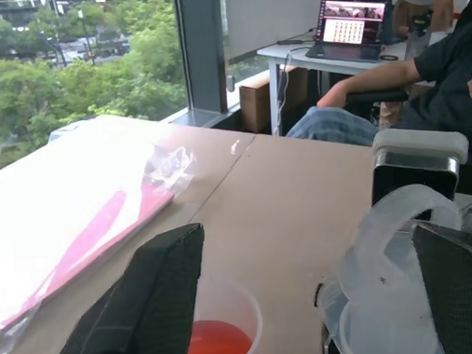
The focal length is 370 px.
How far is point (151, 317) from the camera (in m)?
0.064
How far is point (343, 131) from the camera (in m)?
0.819
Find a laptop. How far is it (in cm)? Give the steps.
Pixel: (350, 34)
Edge pixels: (318, 25), (386, 29)
Apparent span = sqrt((386 - 318)**2 + (29 - 25)**2) = 68 px
Physical span ~ 25.7 cm
Distance = focal length * physical span / apparent span = 370 * 25.7 / 68 = 139.8 cm
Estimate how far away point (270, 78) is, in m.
1.199
